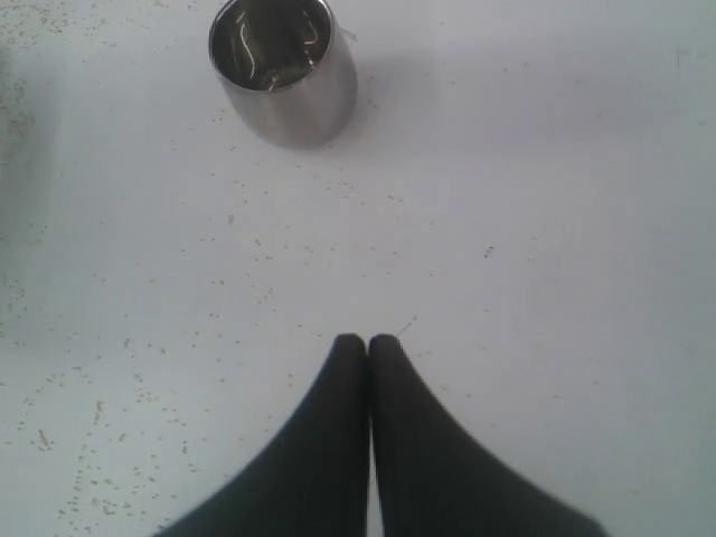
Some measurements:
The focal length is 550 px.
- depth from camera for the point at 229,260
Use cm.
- 32.4 centimetres
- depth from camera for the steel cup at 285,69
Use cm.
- 33.4 centimetres
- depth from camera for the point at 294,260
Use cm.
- 32.0 centimetres
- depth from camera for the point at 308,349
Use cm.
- 30.3 centimetres
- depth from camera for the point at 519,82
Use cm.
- 33.1 centimetres
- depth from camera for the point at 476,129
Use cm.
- 32.7 centimetres
